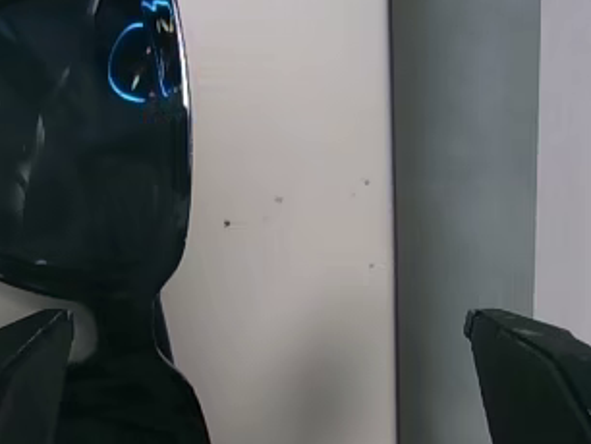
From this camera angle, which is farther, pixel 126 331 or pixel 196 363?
pixel 196 363

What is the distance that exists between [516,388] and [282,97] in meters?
0.09

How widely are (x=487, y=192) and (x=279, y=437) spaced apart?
0.07 m

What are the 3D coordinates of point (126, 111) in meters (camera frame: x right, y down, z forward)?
(-0.031, -0.020, 0.139)

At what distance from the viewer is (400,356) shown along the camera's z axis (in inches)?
7.64

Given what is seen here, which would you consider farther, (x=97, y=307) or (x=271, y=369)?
(x=271, y=369)

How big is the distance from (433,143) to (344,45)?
30 millimetres

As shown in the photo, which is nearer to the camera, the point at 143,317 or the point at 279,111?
the point at 143,317

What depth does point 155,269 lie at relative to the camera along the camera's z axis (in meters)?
0.14

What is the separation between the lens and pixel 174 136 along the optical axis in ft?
0.46

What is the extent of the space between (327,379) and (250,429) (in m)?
0.02

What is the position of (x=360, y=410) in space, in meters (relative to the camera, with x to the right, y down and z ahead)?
(0.016, 0.048, 0.196)

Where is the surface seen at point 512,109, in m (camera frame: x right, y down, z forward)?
(0.046, -0.024, 0.172)

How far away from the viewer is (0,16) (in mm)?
136

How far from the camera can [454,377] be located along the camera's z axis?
0.17 m

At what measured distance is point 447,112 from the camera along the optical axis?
0.17 meters

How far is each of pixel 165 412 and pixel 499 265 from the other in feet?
0.26

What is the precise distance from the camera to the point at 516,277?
7.00 inches

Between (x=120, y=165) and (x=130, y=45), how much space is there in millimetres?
22

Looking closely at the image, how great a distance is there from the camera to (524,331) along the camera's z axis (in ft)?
0.38

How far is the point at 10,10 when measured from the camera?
13.6 centimetres

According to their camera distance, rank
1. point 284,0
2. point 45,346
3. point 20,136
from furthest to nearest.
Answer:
point 284,0 → point 20,136 → point 45,346

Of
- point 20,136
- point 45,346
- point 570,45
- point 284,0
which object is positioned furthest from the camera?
point 570,45
